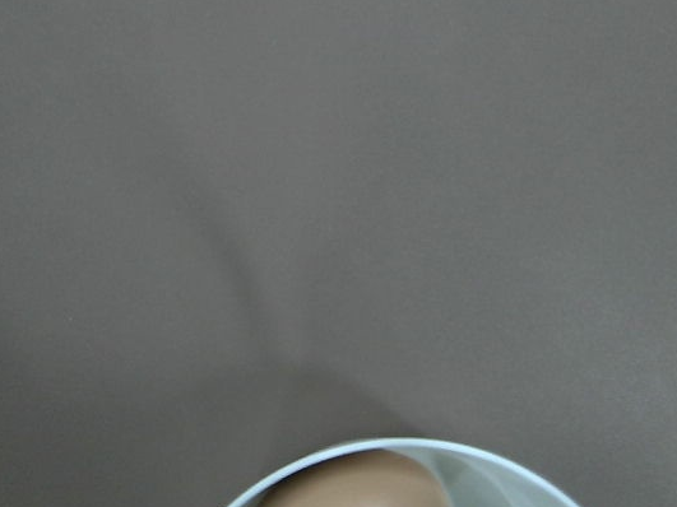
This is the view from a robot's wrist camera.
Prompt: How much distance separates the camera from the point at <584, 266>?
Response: 7.7 inches

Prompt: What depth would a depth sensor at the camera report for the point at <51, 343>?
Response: 7.0 inches

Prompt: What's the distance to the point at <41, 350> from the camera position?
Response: 7.0 inches

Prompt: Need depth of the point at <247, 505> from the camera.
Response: 6.4 inches

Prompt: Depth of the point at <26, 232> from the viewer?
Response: 6.9 inches

